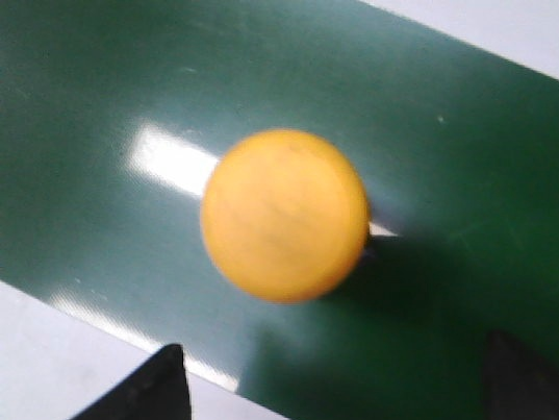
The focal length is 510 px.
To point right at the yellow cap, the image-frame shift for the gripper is up.
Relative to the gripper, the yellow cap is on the left.
